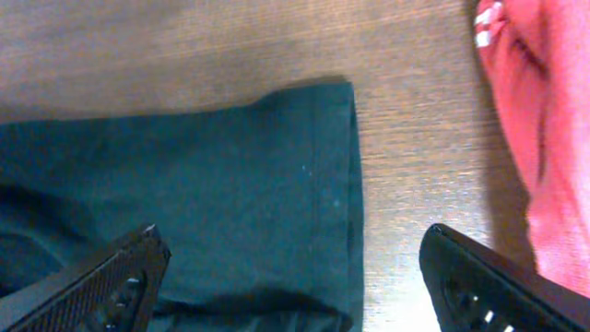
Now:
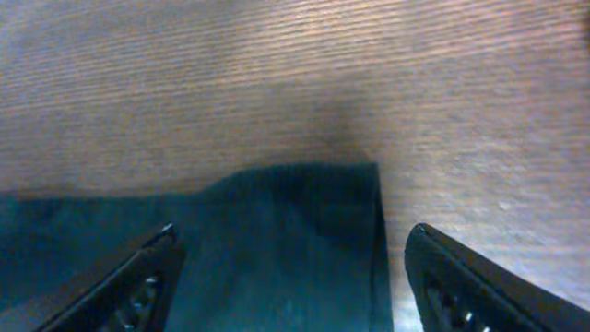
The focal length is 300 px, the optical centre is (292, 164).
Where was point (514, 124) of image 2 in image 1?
[426, 59]
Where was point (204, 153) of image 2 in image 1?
[247, 86]
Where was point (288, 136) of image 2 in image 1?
[298, 73]
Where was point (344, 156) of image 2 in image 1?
[332, 82]
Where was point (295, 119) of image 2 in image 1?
[302, 62]
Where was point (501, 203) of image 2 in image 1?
[418, 103]
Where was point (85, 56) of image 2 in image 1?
[163, 28]
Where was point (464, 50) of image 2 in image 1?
[399, 17]
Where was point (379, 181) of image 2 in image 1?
[352, 95]
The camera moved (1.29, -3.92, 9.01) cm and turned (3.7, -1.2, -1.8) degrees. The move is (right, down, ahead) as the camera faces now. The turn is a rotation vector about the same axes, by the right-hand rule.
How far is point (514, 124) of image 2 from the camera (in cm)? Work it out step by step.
Match in image 1: (426, 59)
Lens distortion: small
Without the rotation = (426, 59) rotated by (-3.7, 1.2, 1.8) degrees = (434, 84)
Parallax in x = 434 - 514 = -80 px
Pixels from centre = 434 - 292 = 142 px
Depth = (focal length * move right - pixels from centre * move ahead) / parallax = (300 * 1.29 - 142 * 9.01) / (-80) = (387 - 1279.42) / (-80) = -892.42 / (-80) = 11.2 cm
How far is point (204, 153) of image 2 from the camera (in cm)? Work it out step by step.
Match in image 1: (247, 86)
Lens distortion: small
Without the rotation = (247, 86) rotated by (-3.7, 1.2, 1.8) degrees = (256, 105)
Parallax in x = 256 - 204 = 52 px
Pixels from centre = 256 - 292 = -36 px
Depth = (focal length * move right - pixels from centre * move ahead) / parallax = (300 * 1.29 - (-36) * 9.01) / 52 = (387 - (-324.36)) / 52 = 711.36 / 52 = 13.7 cm
